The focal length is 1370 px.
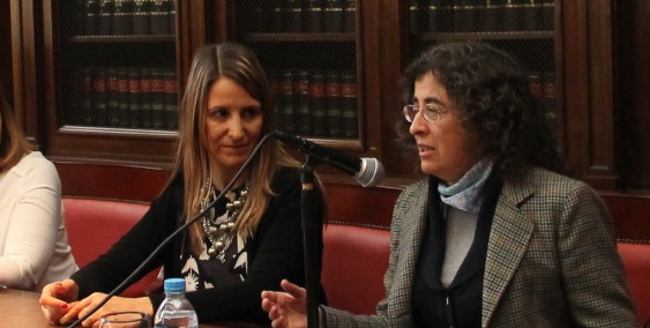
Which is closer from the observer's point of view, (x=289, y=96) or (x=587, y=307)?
(x=587, y=307)

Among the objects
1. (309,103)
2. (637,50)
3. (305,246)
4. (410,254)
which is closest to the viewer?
(305,246)

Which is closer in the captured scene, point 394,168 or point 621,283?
point 621,283

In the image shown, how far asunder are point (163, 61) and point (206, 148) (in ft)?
4.45

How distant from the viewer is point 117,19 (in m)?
4.38

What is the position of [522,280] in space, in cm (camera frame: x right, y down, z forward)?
(35, 21, 246)

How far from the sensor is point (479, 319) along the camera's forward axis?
2.51 m

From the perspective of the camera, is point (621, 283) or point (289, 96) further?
point (289, 96)

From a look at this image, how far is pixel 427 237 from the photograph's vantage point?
2.63m

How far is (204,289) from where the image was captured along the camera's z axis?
109 inches

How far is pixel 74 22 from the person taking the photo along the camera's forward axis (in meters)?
4.48

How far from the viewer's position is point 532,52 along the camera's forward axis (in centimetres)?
353

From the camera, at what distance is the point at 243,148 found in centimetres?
293

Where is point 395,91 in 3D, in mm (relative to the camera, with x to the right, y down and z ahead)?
(191, -195, 3721)

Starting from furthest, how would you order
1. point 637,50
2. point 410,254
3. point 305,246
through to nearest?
point 637,50 → point 410,254 → point 305,246

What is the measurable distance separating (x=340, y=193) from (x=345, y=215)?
6 centimetres

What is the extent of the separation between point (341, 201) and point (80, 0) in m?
1.42

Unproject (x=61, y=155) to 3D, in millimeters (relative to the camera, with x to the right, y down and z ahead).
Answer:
(-859, -28, 4495)

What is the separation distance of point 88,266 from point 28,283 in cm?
26

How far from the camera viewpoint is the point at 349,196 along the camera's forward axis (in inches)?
137

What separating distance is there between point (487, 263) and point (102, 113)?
226 cm

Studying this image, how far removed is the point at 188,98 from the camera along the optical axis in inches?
118

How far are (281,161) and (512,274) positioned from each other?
71cm
